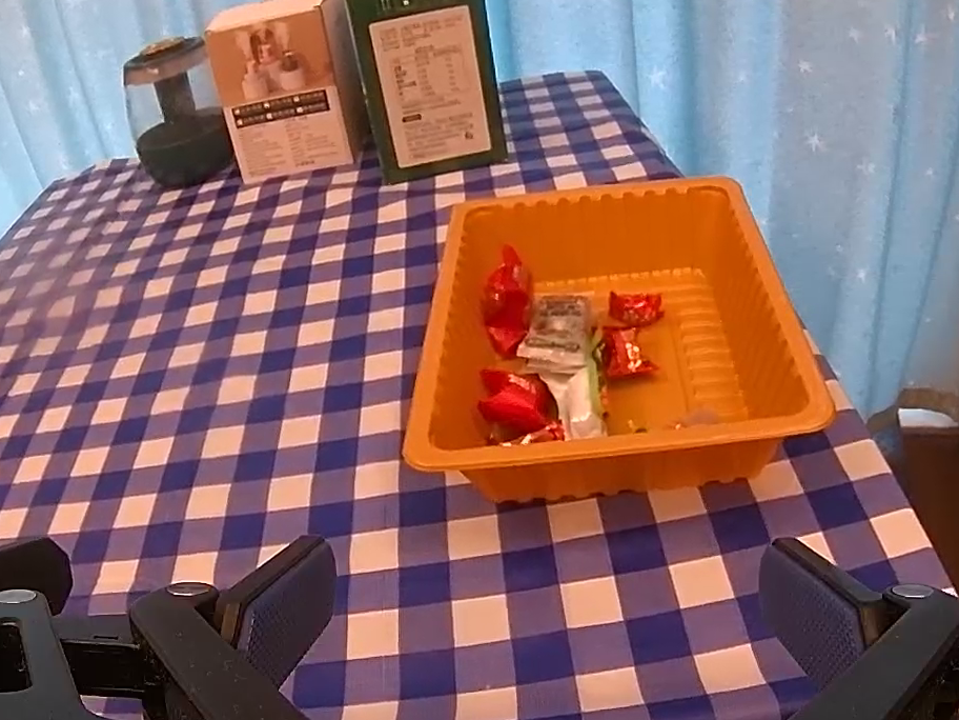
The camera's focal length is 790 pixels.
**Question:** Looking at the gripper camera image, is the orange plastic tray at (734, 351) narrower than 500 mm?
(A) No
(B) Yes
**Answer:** (B) Yes

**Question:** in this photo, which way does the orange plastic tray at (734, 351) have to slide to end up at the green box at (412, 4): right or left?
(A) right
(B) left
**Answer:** (B) left

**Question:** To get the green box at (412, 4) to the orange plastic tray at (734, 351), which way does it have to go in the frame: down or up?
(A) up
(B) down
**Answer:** (B) down

